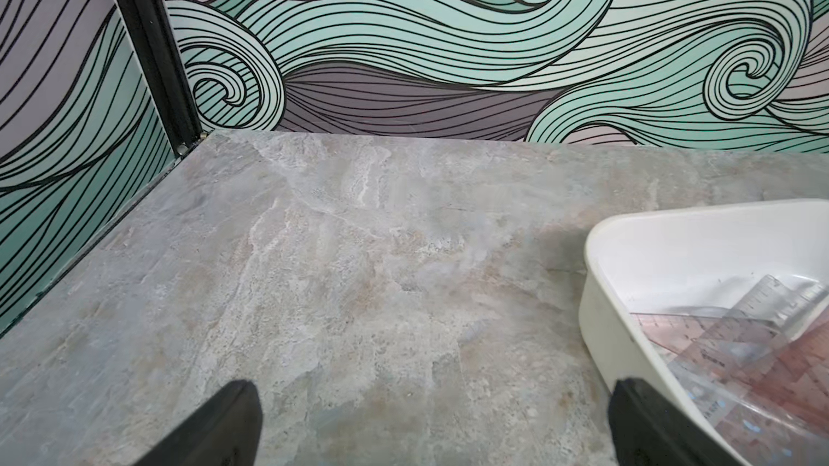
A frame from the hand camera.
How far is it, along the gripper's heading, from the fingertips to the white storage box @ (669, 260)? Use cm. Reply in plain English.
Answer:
The remaining forward travel before the fingers are even with the white storage box is 14.7cm.
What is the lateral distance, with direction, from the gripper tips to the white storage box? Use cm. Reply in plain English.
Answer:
The left-right offset of the white storage box with respect to the end effector is 16.5cm right.
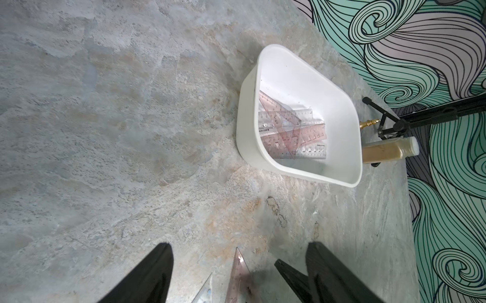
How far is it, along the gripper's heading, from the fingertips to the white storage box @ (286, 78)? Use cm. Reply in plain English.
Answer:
The remaining forward travel before the fingers are even with the white storage box is 24.2cm.
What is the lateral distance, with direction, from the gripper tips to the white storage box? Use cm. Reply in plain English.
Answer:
The left-right offset of the white storage box with respect to the end effector is 7.7cm right.
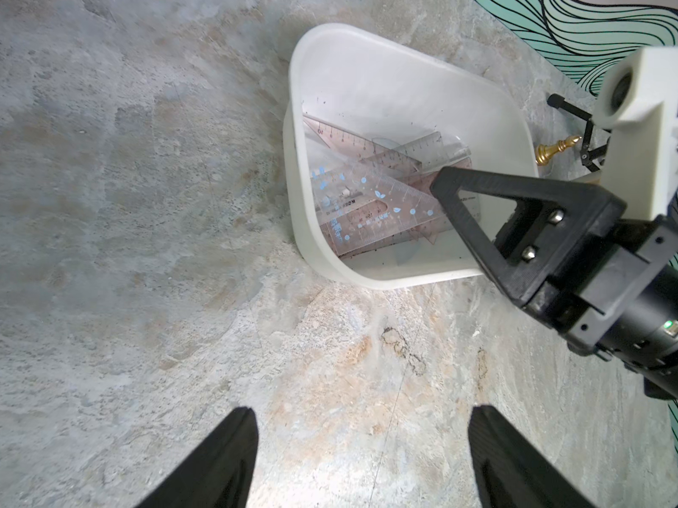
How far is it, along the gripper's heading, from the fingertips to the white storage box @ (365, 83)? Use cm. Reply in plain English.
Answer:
The remaining forward travel before the fingers are even with the white storage box is 19.6cm.
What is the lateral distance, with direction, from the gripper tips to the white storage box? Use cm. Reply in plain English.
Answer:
The left-right offset of the white storage box with respect to the end effector is 0.1cm right.
